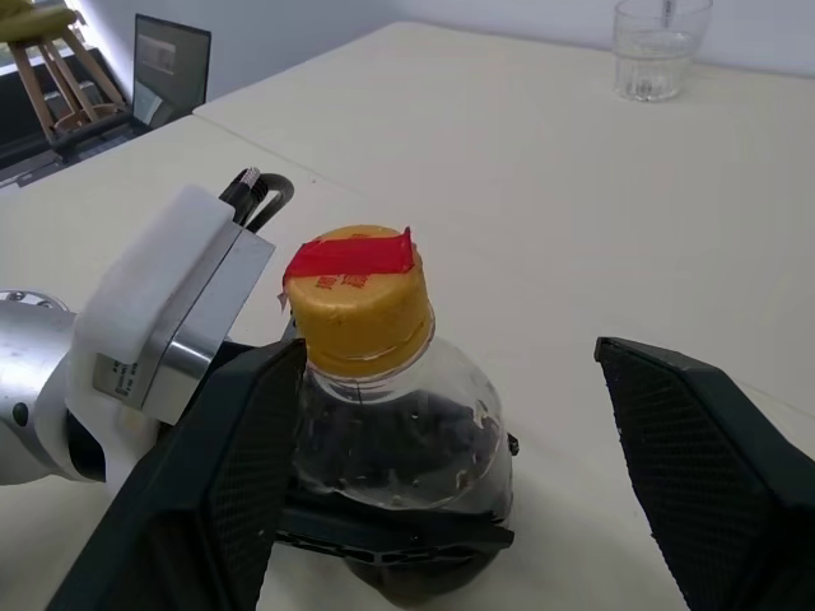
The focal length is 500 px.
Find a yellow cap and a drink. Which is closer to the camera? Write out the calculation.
Yellow cap: at (363, 325), depth ≈ 9.7 cm
Drink: at (655, 57), depth ≈ 46.8 cm
Compare the depths: 9.7 < 46.8
Answer: yellow cap
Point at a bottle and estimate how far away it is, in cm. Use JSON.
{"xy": [361, 406], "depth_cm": 12.0}
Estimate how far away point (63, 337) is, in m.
0.169
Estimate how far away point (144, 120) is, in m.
0.985
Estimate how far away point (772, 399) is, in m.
0.250
